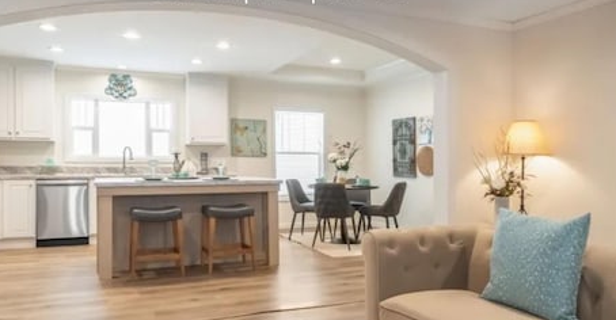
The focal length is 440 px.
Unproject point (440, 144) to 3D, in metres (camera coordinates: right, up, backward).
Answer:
(1.21, 0.14, -4.19)

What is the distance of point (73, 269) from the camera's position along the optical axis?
4.38 m

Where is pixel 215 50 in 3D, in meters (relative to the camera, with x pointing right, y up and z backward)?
(-1.14, 1.33, -5.40)

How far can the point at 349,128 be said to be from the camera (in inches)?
317

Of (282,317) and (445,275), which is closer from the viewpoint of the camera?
(445,275)

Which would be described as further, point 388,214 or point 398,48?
point 388,214

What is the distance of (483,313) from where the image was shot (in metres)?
1.90

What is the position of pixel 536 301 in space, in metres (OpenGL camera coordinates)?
(0.93, -0.58, -1.87)

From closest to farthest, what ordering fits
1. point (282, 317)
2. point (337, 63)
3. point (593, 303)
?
point (593, 303) → point (282, 317) → point (337, 63)

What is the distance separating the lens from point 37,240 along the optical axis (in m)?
5.54

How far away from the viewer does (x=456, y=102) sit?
13.6 ft

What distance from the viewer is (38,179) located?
556 cm

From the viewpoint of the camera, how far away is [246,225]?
4.60 meters

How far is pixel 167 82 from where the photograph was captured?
684cm

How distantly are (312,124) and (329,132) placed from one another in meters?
0.33

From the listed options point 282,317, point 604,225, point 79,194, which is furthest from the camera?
point 79,194

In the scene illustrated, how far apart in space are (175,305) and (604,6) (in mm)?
4117

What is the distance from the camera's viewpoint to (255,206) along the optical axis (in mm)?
4827

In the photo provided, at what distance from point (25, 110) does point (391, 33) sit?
486cm

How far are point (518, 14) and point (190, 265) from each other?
13.0ft

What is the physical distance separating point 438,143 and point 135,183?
9.40ft

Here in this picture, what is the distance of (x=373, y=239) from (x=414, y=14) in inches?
94.4
